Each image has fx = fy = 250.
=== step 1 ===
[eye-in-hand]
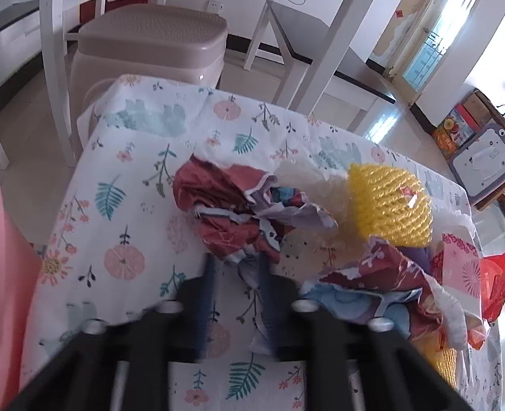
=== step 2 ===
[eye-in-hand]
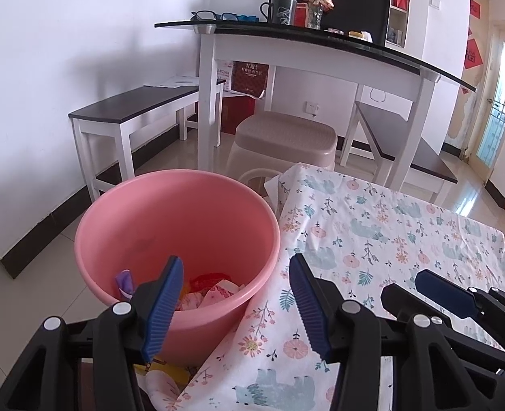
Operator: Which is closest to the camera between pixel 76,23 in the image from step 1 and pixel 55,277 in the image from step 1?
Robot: Pixel 55,277 in the image from step 1
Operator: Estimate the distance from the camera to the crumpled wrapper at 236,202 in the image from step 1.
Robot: 12.9 centimetres
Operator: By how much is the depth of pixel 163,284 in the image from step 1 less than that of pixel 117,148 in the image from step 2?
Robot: 64.3 centimetres
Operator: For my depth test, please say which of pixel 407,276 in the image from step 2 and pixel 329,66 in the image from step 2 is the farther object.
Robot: Pixel 329,66 in the image from step 2
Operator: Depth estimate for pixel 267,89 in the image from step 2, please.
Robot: 157.3 centimetres
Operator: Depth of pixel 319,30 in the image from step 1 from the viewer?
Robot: 78.7 centimetres
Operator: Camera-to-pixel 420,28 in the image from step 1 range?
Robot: 191.8 centimetres
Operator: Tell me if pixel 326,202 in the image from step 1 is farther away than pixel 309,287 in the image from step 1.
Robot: Yes
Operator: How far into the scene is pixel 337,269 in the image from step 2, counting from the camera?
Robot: 28.1 centimetres
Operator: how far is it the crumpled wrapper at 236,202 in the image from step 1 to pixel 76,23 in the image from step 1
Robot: 174.8 centimetres
